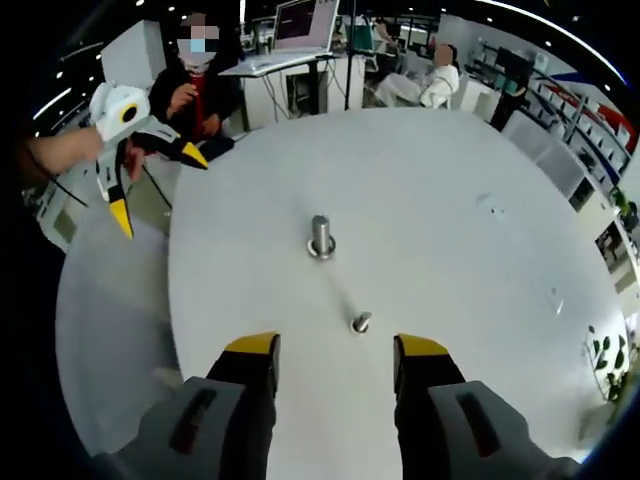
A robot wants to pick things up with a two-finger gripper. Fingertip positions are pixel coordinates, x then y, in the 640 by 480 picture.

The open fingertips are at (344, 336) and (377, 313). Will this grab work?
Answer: Yes

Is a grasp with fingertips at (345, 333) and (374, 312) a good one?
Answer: Yes

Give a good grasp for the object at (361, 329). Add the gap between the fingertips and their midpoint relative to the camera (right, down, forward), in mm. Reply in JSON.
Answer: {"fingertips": [[353, 343], [368, 305]], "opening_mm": 46, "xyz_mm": [36, 84, 214]}

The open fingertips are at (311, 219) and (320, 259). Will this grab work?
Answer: Yes

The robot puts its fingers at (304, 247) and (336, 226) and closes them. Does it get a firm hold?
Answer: Yes

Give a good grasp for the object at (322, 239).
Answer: [[294, 243], [347, 232]]

